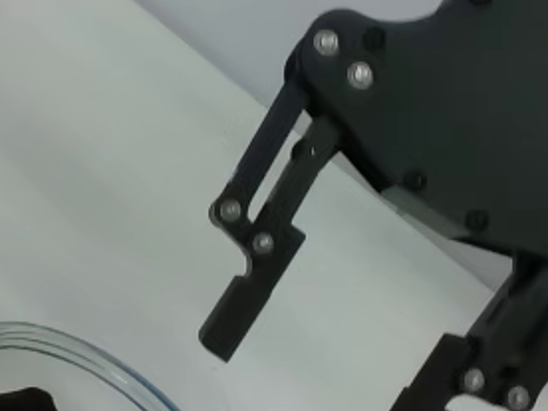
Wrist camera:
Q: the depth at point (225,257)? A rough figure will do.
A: Roughly 58 cm.
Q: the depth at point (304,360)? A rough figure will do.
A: Roughly 53 cm.
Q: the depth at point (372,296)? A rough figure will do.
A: Roughly 68 cm.
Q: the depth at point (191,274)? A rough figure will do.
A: Roughly 53 cm.
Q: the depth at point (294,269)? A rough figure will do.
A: Roughly 63 cm.
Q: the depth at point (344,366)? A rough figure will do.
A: Roughly 56 cm.
